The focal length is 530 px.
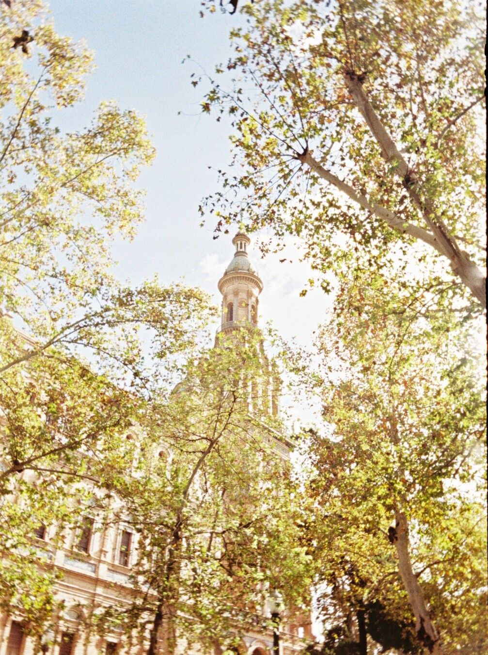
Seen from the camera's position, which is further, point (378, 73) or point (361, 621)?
point (361, 621)

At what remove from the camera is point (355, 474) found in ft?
47.6

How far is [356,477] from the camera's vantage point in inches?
566

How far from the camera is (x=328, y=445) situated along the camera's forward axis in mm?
18281

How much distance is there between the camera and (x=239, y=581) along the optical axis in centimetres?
1278

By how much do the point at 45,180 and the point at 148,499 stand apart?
25.3 ft

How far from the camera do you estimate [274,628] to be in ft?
37.1

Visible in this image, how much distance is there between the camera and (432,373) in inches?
607

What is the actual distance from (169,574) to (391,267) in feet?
26.0

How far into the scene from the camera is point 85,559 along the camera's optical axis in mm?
20047

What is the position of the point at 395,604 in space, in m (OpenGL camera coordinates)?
(5.22, -9.54, -18.27)

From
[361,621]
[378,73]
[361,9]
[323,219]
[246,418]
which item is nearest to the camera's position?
[361,9]

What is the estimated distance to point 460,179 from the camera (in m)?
7.04

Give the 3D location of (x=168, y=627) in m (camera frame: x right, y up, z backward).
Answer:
(-1.63, -6.45, -11.41)

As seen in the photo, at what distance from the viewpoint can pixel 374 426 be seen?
15.9 metres

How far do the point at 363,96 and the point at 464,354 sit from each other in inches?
158

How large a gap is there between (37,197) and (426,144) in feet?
27.6

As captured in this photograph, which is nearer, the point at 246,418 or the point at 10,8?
the point at 10,8

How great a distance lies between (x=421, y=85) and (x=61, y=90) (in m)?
7.64

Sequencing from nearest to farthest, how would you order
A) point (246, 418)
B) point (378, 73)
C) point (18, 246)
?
point (378, 73)
point (18, 246)
point (246, 418)

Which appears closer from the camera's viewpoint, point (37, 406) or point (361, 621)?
point (37, 406)

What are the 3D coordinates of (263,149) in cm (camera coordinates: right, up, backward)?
(35, 317, -944)

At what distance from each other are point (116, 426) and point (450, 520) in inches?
284
